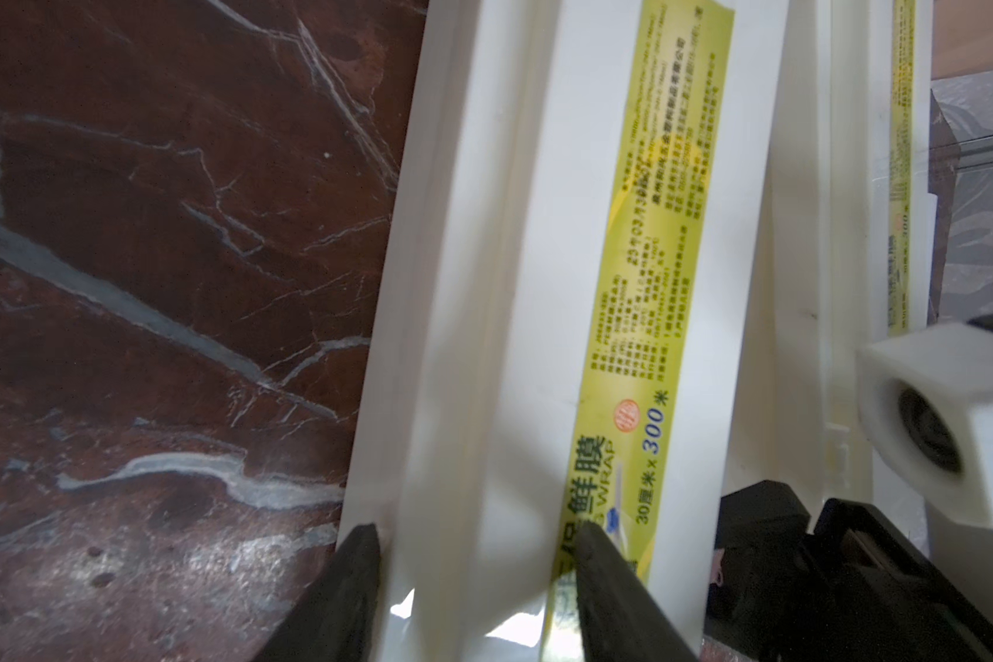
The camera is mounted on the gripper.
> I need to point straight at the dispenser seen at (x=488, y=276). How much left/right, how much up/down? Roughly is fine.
0 inches right, 2 inches up
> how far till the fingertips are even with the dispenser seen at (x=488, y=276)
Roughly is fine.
1 inch
